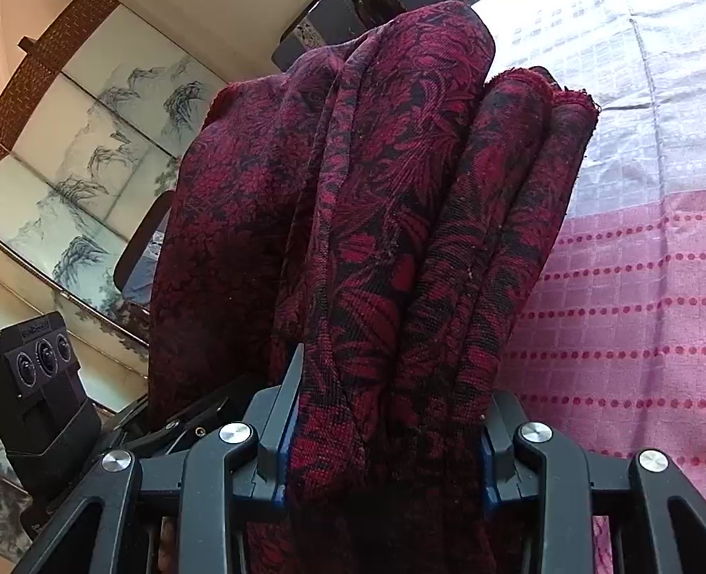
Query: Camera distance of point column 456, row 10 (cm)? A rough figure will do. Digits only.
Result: 12
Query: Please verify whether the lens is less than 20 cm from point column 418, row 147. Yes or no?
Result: Yes.
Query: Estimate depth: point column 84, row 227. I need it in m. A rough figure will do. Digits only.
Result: 1.70
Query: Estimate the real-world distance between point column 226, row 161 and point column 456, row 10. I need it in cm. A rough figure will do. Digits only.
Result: 12
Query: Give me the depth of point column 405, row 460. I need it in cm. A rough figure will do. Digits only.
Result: 9
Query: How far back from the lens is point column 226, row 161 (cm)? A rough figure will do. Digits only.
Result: 18
